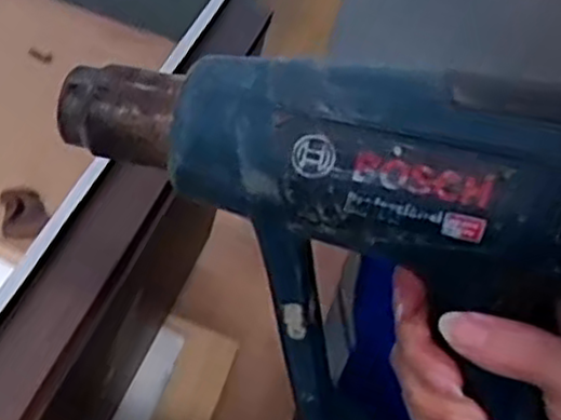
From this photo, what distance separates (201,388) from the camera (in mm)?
741

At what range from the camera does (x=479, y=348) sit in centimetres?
30.8

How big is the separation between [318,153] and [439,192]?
0.135 feet

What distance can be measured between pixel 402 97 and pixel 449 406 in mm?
125

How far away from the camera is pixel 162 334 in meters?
0.758

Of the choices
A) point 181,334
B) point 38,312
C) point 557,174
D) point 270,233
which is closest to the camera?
point 557,174

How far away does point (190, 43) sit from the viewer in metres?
0.672

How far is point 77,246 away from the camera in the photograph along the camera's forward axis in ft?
1.323

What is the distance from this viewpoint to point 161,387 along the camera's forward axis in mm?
726

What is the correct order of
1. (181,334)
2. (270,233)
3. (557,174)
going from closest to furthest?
(557,174)
(270,233)
(181,334)

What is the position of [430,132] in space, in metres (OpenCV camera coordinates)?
(0.048, -0.026, 0.277)

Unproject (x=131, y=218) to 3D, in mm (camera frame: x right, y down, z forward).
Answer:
(-78, 5, 402)

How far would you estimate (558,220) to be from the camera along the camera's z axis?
276 millimetres

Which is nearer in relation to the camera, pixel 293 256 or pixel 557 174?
pixel 557 174

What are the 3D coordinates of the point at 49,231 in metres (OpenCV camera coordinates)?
(-0.120, 0.011, 0.393)

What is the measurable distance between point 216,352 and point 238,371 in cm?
2.8

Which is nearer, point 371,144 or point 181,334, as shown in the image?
point 371,144

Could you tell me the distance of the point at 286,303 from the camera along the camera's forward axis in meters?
0.324

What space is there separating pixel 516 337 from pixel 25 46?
847mm

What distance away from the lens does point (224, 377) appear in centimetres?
75.2

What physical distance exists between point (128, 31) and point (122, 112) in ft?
2.559

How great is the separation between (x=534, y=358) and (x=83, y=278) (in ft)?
0.725

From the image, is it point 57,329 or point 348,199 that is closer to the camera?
point 348,199
